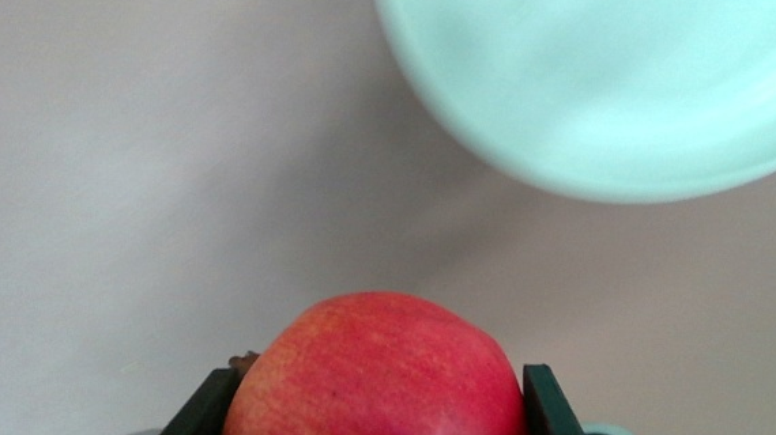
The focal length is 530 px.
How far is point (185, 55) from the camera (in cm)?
24.8
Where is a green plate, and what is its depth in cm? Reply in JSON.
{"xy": [624, 29], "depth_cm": 22.0}
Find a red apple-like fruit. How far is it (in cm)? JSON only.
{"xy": [381, 407], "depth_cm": 11.4}
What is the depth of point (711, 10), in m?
0.21
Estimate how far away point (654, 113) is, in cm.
23.6
